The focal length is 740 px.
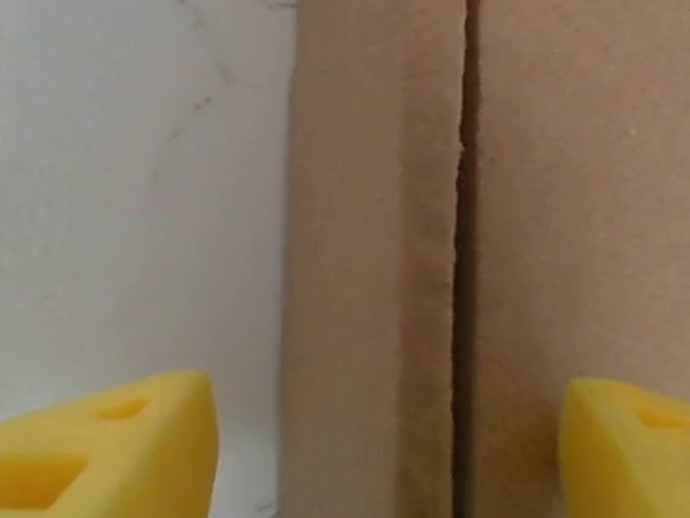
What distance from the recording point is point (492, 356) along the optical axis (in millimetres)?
101

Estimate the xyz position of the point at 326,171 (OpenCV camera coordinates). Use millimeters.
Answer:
(-3, -14, 117)

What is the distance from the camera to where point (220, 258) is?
5.08 inches

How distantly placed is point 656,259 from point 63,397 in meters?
0.10

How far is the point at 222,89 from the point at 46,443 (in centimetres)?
7.1

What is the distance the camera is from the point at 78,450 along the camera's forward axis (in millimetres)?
74

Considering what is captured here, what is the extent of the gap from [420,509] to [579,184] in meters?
0.05

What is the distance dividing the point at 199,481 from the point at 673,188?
0.08 meters

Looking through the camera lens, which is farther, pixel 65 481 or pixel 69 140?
pixel 69 140

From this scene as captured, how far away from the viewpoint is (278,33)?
13.1cm

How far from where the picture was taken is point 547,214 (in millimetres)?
105

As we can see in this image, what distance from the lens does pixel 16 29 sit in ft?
0.38

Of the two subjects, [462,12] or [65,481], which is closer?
[65,481]

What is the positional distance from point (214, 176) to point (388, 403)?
53 mm

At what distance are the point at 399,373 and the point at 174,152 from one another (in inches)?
2.24

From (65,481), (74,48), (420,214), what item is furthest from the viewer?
(74,48)

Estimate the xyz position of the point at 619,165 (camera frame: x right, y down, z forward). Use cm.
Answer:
(4.2, -1.4, 11.1)

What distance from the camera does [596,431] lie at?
0.08 meters

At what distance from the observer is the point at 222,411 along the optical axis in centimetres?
13.1

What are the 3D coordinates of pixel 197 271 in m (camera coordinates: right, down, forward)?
(-0.025, 0.002, 0.128)

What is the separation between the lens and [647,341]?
0.369ft

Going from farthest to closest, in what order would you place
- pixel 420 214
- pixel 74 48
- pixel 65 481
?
pixel 74 48 → pixel 420 214 → pixel 65 481
